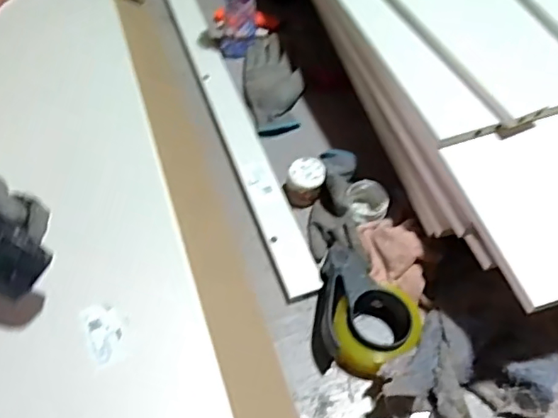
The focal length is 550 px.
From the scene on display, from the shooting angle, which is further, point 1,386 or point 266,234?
point 266,234

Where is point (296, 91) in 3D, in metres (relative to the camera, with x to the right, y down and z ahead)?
(0.030, -0.201, 0.928)

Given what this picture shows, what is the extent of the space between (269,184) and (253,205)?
44 millimetres

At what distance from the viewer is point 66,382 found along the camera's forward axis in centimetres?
61.8

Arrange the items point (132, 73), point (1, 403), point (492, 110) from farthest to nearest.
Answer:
point (132, 73) → point (492, 110) → point (1, 403)

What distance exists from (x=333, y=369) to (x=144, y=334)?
0.236 metres

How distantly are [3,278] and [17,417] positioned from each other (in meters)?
0.146

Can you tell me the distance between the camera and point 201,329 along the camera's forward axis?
669mm

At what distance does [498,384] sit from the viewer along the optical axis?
2.230ft

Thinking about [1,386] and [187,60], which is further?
[187,60]

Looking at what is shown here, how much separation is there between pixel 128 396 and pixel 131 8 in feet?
2.297

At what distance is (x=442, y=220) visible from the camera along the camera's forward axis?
71.6 cm

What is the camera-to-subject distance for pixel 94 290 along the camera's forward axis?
67.5 centimetres

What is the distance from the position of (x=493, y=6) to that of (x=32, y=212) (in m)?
0.722

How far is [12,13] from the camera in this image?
93.3 cm

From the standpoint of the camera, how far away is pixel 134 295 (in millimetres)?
680

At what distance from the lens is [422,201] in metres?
0.750

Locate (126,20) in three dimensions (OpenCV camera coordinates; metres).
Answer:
(-0.273, -0.340, 0.984)

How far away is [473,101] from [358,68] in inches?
8.17

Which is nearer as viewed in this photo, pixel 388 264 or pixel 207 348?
pixel 207 348

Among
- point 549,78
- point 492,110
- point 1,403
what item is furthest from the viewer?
point 549,78

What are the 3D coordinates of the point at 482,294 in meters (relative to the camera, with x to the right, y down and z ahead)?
(0.266, 0.111, 0.717)

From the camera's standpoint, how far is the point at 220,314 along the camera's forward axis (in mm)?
720
